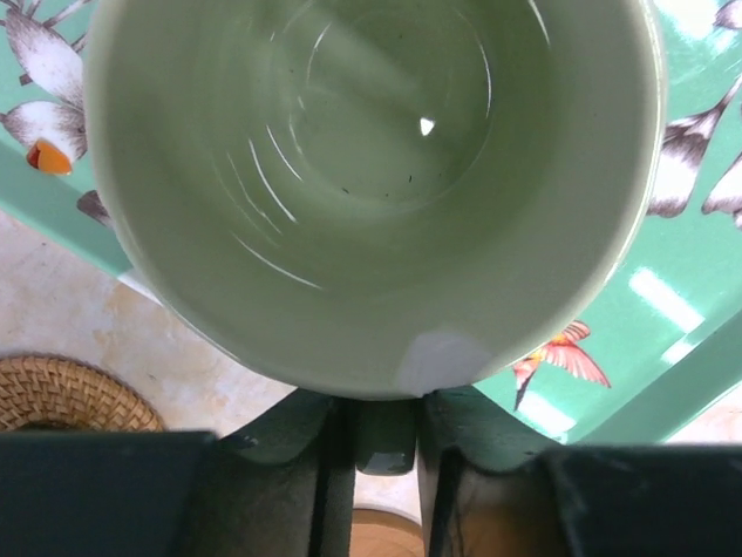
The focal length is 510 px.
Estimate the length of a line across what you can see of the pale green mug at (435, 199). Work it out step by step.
True size ≈ 8.5 cm
Edge pixels: (103, 199), (644, 199)
Size in pixels = 644 - 103 = 541 px
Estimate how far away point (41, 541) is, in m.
0.029
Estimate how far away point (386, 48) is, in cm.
13.3
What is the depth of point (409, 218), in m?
0.135
